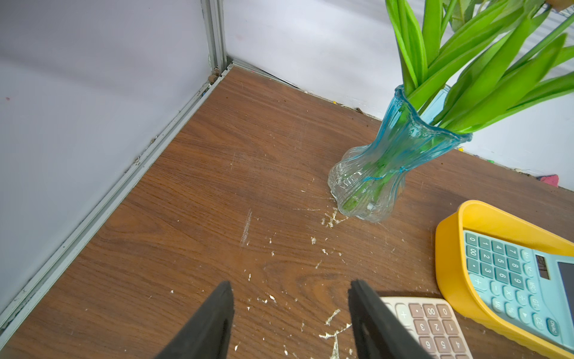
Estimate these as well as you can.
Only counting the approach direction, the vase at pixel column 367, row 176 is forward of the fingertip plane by 187 millimeters.
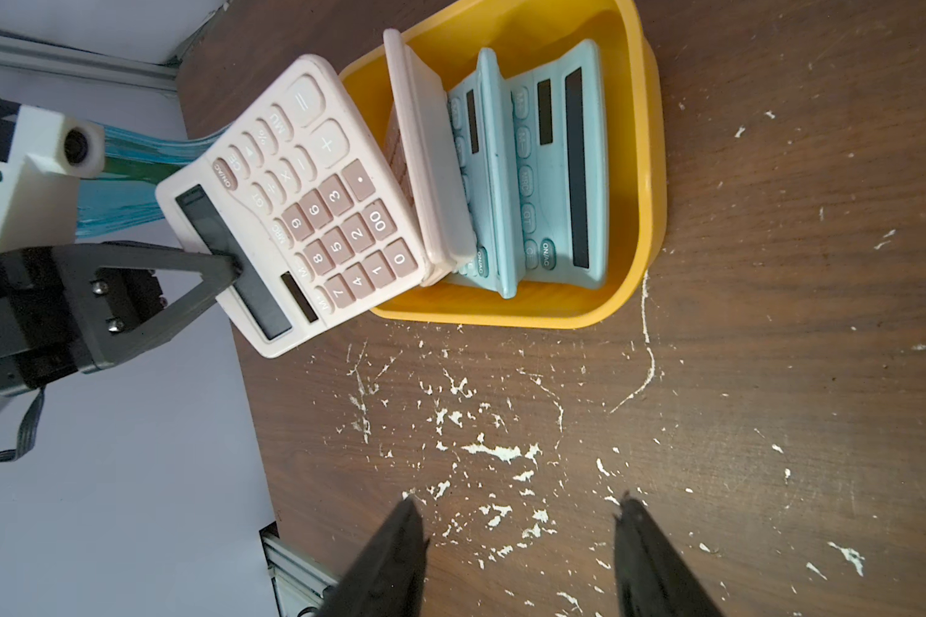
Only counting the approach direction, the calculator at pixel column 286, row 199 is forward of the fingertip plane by 161 millimeters.
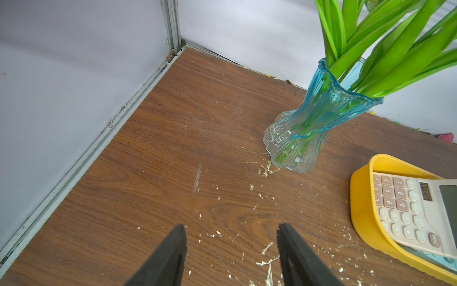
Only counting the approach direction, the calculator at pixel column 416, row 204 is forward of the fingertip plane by 137 millimeters.
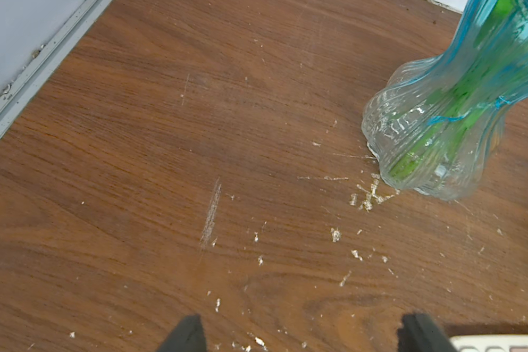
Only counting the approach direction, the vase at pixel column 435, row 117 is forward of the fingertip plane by 178 millimeters.
